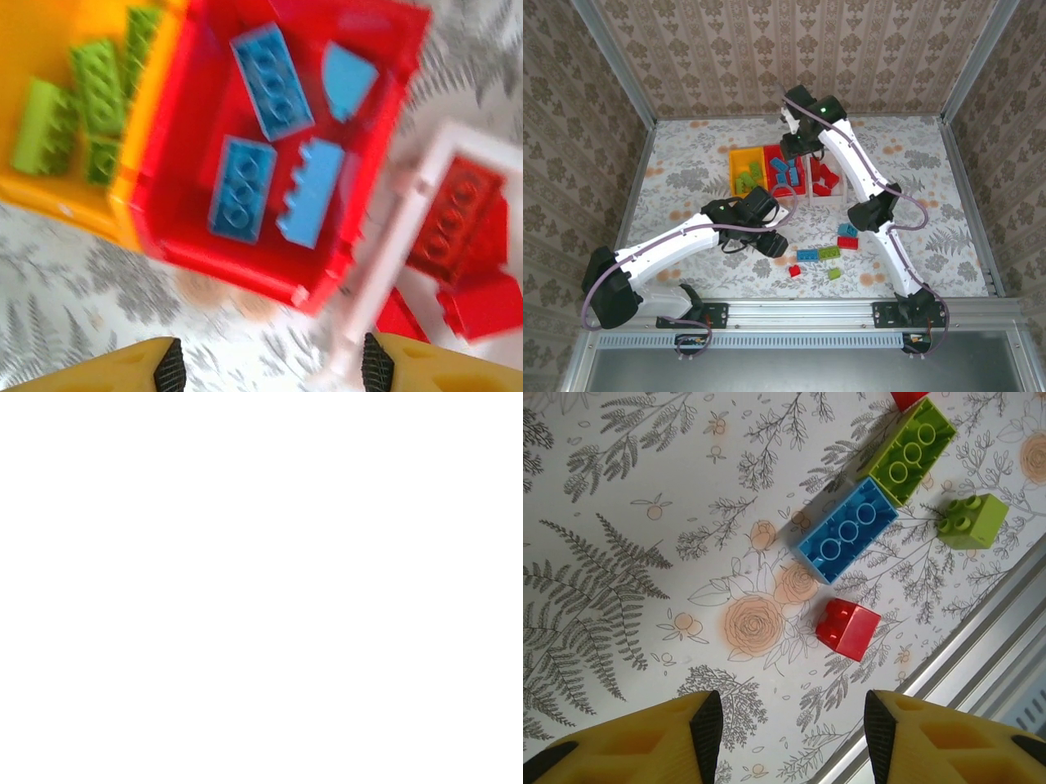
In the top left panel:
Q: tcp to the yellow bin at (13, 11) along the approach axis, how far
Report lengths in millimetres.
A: 190 millimetres
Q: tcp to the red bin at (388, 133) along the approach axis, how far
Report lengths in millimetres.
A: 118 millimetres
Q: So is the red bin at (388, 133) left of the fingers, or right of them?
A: Right
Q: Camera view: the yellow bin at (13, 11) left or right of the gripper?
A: Left
